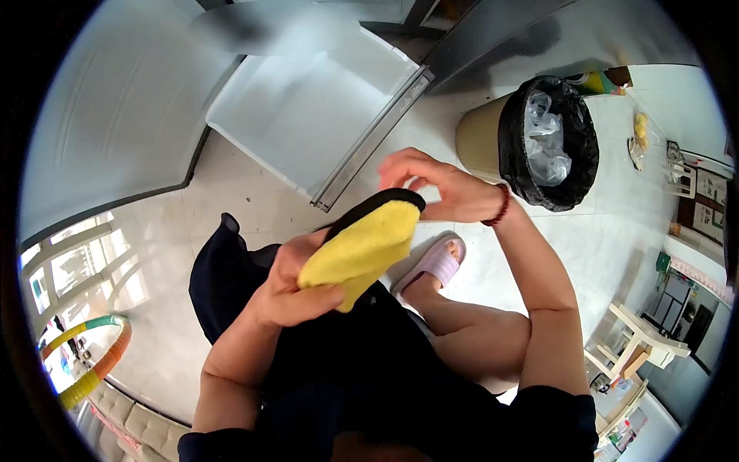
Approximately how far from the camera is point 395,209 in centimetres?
17.1

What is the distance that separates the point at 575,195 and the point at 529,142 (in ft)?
0.500

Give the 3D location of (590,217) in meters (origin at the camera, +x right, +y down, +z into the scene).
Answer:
(0.964, -0.064, 0.767)

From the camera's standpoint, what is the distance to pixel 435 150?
22.88 inches

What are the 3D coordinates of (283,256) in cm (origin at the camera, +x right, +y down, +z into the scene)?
(-7.6, 2.0, 17.7)

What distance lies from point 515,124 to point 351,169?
0.951 feet

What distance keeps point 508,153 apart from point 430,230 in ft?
1.087

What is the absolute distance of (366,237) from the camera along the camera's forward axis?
167 millimetres

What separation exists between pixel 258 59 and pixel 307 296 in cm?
42.5

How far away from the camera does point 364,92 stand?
0.546 meters

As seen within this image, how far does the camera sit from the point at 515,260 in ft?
0.918

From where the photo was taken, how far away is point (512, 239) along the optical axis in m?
0.260

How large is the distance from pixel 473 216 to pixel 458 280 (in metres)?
0.517

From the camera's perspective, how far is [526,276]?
275mm

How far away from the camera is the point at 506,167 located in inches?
15.20

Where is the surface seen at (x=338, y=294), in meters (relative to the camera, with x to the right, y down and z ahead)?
(-0.031, 0.046, 0.170)

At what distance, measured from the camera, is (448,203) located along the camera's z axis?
248mm
